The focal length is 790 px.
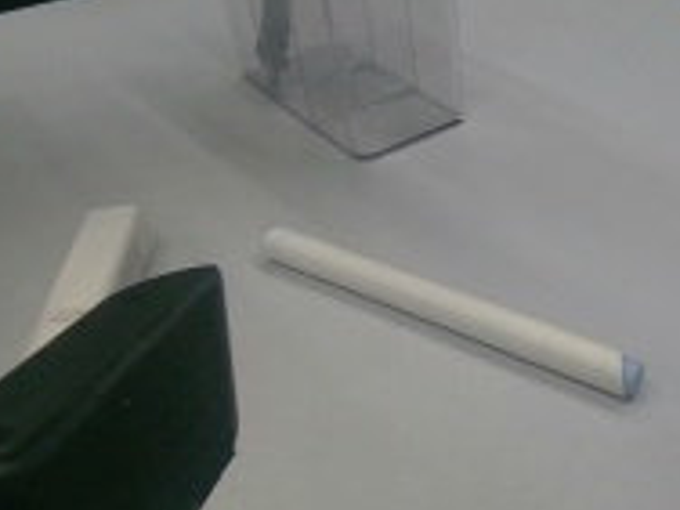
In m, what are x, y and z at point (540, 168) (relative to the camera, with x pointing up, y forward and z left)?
(0.037, 0.325, -0.085)

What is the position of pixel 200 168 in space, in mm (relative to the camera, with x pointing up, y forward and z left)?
(38, 364, 59)

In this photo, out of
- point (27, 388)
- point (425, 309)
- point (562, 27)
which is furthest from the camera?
point (562, 27)

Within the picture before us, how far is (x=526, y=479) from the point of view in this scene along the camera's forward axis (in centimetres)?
20.4

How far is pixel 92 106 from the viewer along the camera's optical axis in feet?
1.405

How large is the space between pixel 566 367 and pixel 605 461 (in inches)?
1.22

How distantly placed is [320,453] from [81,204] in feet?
0.592

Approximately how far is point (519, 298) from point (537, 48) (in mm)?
211

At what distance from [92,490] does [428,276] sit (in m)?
0.218

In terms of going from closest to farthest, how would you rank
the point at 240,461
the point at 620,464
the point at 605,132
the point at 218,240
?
the point at 620,464, the point at 240,461, the point at 218,240, the point at 605,132

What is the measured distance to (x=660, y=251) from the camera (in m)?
0.269

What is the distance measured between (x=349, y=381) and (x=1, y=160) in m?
0.231

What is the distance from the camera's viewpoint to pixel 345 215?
31.8 centimetres

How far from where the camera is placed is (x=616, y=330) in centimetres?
24.1

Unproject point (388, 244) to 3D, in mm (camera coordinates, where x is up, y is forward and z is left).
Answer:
(4, 297, -19)

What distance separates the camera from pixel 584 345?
0.221m

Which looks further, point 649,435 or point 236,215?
point 236,215

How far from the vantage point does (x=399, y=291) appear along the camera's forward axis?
26.0cm

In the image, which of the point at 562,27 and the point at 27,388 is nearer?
the point at 27,388

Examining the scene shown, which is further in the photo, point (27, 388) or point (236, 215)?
point (236, 215)

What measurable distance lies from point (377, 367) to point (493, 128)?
0.156 m

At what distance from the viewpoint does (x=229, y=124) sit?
1.296 ft

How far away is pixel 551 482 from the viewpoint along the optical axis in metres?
0.201
